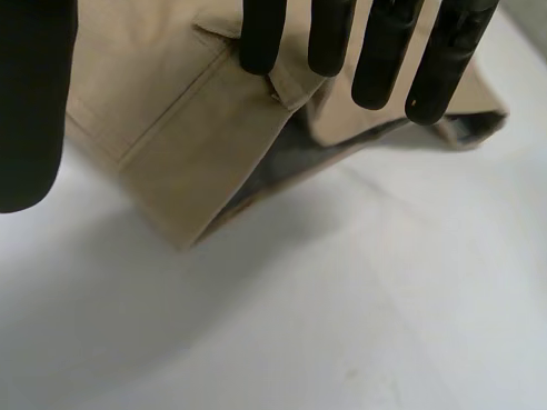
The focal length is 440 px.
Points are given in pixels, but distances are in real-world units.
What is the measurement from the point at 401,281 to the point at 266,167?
10.3 cm

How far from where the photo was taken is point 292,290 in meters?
0.214

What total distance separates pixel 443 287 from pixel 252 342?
138 mm

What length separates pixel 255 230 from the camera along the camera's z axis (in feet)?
0.716

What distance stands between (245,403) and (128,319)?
57 mm

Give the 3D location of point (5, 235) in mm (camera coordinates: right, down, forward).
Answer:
(-99, 11, 158)

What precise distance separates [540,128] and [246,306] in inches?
17.09

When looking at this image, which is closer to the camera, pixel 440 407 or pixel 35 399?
pixel 35 399

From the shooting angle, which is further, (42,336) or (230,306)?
(230,306)

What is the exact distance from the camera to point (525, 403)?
26.1 centimetres

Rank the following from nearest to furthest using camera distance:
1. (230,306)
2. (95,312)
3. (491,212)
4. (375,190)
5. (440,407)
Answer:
(95,312) < (230,306) < (440,407) < (375,190) < (491,212)

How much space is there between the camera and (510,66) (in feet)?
1.745

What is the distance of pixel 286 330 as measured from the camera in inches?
7.94

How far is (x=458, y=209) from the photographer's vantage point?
32.0cm

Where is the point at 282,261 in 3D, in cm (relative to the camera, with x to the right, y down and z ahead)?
(0.4, 2.8, 21.8)

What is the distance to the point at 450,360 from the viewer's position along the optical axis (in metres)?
0.247

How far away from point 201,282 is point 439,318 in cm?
14.6

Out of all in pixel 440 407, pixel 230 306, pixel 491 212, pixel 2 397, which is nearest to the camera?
pixel 2 397

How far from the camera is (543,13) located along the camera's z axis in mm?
611

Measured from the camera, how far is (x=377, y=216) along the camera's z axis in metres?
0.271

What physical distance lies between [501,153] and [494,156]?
0.016 m

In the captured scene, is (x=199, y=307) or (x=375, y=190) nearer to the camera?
(x=199, y=307)

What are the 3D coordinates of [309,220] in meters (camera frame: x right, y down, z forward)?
(0.019, 0.008, 0.240)
